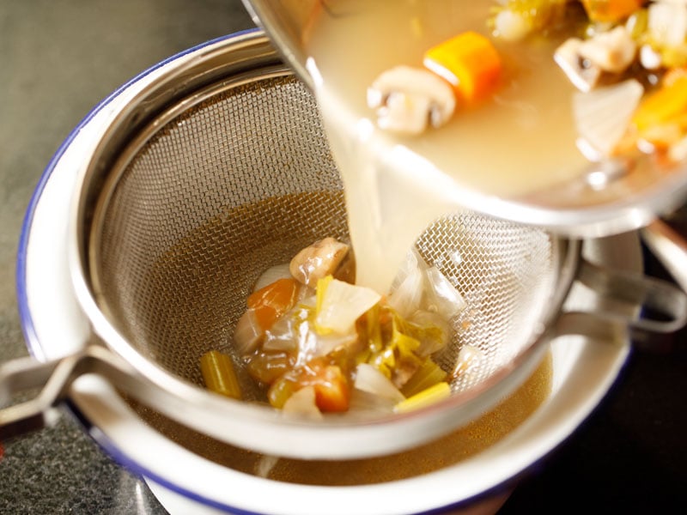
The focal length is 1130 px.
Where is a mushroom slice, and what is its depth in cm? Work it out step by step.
Location: (410, 99)
Edge pixels: (367, 96), (455, 103)
Size in the image = sqrt((455 - 367)^2 + (103 - 96)^2) = 88 px
True size: about 2.7 cm
Depth = focal length * true size / size in the image = 1130 * 2.7 / 88 = 34.7 cm
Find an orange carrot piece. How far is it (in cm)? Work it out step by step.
Location: (466, 64)
Edge pixels: (432, 47), (498, 81)
Size in the image = sqrt((498 - 432)^2 + (81 - 47)^2) = 74 px
True size: about 2.3 cm
Depth = focal length * true size / size in the image = 1130 * 2.3 / 74 = 35.1 cm
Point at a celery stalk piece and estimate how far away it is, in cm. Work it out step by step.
Location: (220, 374)
Edge pixels: (205, 353), (236, 398)
Size in the image = sqrt((236 - 205)^2 + (398 - 353)^2) = 55 px
True size: about 2.0 cm
Depth = focal length * true size / size in the image = 1130 * 2.0 / 55 = 41.1 cm
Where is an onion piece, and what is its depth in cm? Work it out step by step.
Location: (606, 114)
Edge pixels: (585, 141), (634, 79)
Size in the image = sqrt((634 - 585)^2 + (141 - 79)^2) = 79 px
True size: about 2.4 cm
Depth = focal length * true size / size in the image = 1130 * 2.4 / 79 = 34.3 cm
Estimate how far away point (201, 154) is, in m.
0.44
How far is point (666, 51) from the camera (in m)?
0.33
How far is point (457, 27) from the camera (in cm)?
36.4
